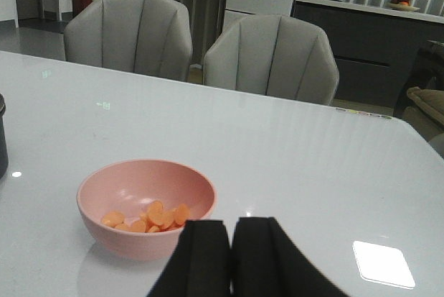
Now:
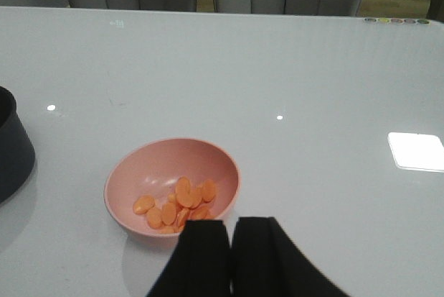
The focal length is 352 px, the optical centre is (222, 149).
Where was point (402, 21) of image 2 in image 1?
[368, 114]
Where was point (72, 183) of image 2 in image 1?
[39, 195]
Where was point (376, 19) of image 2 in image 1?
[345, 110]
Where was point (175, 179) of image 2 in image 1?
[148, 200]
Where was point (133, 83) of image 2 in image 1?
[118, 123]
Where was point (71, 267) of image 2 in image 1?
[21, 270]
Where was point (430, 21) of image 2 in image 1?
[392, 118]
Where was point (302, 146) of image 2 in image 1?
[276, 193]
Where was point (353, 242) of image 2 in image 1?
hidden
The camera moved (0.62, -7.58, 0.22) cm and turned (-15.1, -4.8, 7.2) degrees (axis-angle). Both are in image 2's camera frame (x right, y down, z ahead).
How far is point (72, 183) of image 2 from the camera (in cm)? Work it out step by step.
Same point in image 1: (39, 195)
Lens distortion: small
Corrected for the turn = (39, 195) rotated by (15.1, 4.8, -7.2) degrees = (77, 122)
Shift in y = 122 - 183 = -61 px
Pixels from centre = 122 - 149 = -27 px
Depth = (focal length * move down - pixels from centre * move ahead) / shift = (352 * (-7.58) - (-27) * 0.22) / (-61) = (-2668.16 - (-5.94)) / (-61) = -2662.22 / (-61) = 43.6 cm
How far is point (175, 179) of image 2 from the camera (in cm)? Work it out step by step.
Same point in image 1: (148, 200)
Lens distortion: small
Corrected for the turn = (148, 200) rotated by (15.1, 4.8, -7.2) degrees = (180, 114)
Shift in y = 114 - 179 = -65 px
Pixels from centre = 114 - 149 = -35 px
Depth = (focal length * move down - pixels from centre * move ahead) / shift = (352 * (-7.58) - (-35) * 0.22) / (-65) = (-2668.16 - (-7.7)) / (-65) = -2660.46 / (-65) = 40.9 cm
